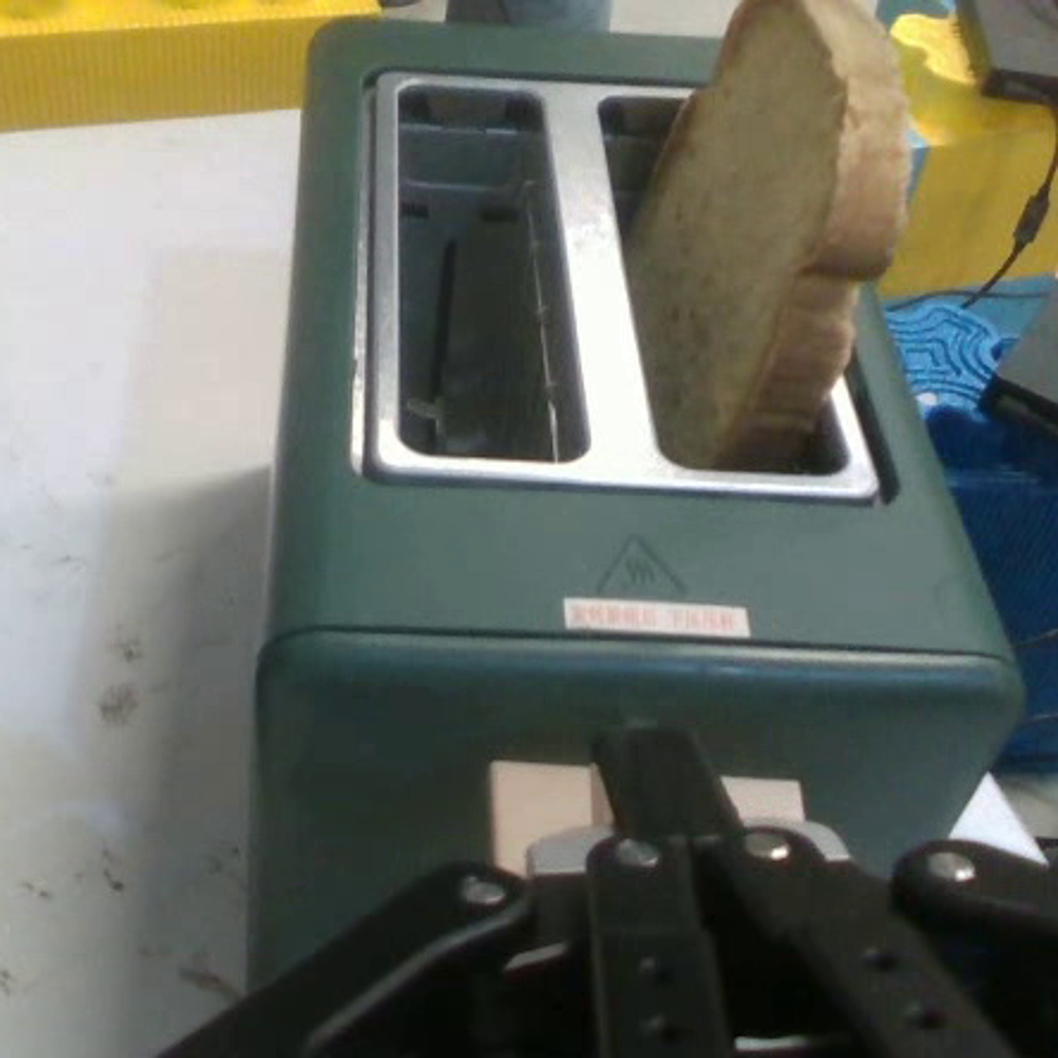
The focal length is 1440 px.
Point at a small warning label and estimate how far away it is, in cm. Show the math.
Position in the image: (656, 613)
Endpoints: (562, 613), (748, 622)
Size in pixels = √((748 - 562)² + (622 - 613)²) = 186 px
Physical size ≈ 3.0 cm
Depth = focal length × physical size / size in pixels = 1440 × 3.0 / 186 = 23.2 cm
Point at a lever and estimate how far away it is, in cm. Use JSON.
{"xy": [546, 808], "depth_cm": 22.3}
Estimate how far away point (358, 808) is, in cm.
24.9
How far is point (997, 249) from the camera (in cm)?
118.5
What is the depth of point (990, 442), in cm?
84.7
